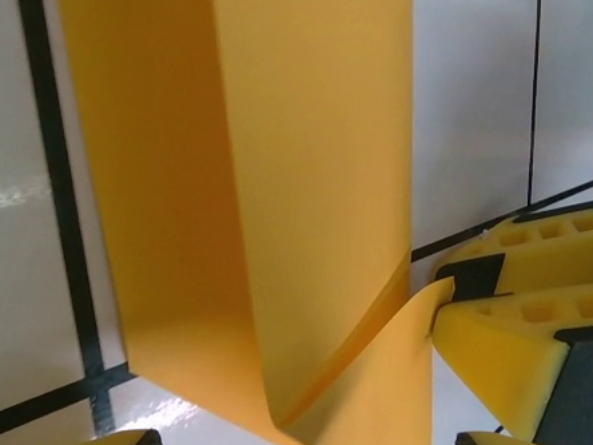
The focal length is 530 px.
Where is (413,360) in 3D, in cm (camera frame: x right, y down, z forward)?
(3.5, 4.1, 15.3)

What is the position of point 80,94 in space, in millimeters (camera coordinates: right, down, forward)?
(-36, -21, 89)

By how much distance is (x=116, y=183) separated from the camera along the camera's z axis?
9.0cm

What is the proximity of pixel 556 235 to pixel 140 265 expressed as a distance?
0.143 m

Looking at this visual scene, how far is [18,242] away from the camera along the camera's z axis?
0.277ft

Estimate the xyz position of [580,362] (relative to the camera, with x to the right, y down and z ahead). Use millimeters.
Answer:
(68, 34, 123)

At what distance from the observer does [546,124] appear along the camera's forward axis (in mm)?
237

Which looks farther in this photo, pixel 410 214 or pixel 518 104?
pixel 518 104

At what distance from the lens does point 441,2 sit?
0.166 m

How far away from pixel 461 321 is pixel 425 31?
0.086m

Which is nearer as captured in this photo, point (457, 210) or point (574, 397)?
point (574, 397)

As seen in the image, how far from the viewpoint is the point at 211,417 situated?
0.381ft

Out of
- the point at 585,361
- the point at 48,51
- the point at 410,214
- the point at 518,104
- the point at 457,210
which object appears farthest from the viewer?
the point at 518,104

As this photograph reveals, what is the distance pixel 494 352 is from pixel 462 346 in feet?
0.037

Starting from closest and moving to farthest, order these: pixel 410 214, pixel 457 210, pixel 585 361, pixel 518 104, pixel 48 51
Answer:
pixel 48 51 → pixel 585 361 → pixel 410 214 → pixel 457 210 → pixel 518 104

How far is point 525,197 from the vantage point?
9.02 inches

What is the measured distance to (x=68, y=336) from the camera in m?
0.091

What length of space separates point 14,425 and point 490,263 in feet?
0.459

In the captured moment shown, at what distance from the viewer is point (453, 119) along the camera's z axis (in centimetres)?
17.8

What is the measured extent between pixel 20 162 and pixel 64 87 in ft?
0.047

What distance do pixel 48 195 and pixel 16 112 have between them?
0.014 meters

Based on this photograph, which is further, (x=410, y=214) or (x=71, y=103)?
(x=410, y=214)

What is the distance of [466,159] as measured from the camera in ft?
0.616
